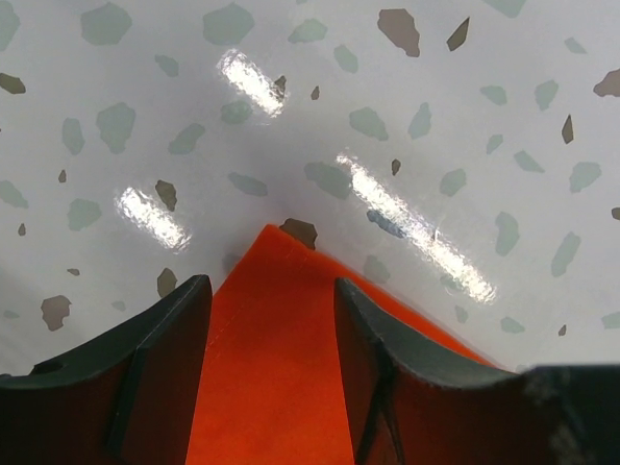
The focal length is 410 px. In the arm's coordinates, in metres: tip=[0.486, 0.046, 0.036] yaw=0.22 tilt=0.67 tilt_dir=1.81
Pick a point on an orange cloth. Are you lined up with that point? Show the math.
Orange cloth: pixel (271, 397)
Spot straight below the gripper: (273, 269)
Gap right in the picture ≈ -0.001 m
Gap up in the picture ≈ -0.059 m
Picture right, in the arm's axes = (cos(yaw), sin(yaw)) = (cos(0.22), sin(0.22)) = (0.976, 0.218)
Picture up, in the arm's axes = (-sin(yaw), cos(yaw)) = (-0.218, 0.976)
Move = gap right · picture right + gap up · picture up = -0.001 · (0.976, 0.218) + (-0.059) · (-0.218, 0.976) = (0.012, -0.058) m
New position = tip + move = (0.486, 0.046) + (0.012, -0.058) = (0.498, -0.012) m
Distance to move = √(0.012² + (-0.058)²) = 0.059 m
Lined up (within 0.02 m)? 0.059 ≥ 0.02, so no
